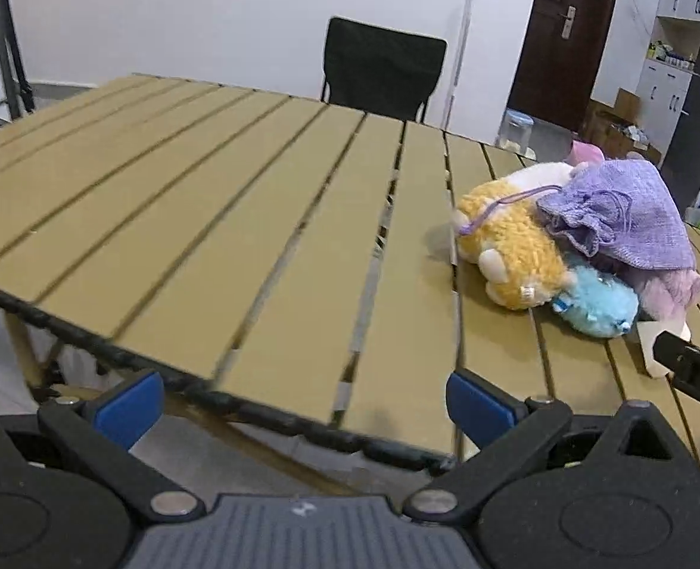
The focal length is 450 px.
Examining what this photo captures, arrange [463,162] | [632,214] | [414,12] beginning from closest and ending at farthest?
[632,214]
[463,162]
[414,12]

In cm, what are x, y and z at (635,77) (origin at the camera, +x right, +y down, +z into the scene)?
(270.3, -184.4, 315.7)

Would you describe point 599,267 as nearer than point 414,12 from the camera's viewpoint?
Yes

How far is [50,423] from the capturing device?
0.074m

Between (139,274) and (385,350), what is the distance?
15.0 centimetres

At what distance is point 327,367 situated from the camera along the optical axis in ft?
0.725

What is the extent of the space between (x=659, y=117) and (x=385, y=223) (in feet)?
12.347

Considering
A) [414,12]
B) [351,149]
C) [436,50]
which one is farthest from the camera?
[414,12]

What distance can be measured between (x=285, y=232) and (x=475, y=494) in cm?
26.8

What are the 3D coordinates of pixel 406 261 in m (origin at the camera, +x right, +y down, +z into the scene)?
(0.040, -0.016, 0.315)

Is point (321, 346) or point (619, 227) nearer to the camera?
point (321, 346)

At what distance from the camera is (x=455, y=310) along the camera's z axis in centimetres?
28.3

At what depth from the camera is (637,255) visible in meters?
0.256

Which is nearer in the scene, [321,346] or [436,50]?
[321,346]

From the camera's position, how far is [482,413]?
115 millimetres

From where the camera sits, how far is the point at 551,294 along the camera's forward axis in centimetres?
26.3

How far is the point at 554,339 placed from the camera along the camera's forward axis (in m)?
0.275

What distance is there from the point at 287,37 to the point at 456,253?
1632mm

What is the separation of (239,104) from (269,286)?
401mm

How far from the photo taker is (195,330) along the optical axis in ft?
0.723

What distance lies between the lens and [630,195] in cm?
25.6

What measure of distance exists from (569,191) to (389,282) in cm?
13.9

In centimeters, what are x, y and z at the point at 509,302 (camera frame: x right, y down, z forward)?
(10.3, 1.3, 27.6)
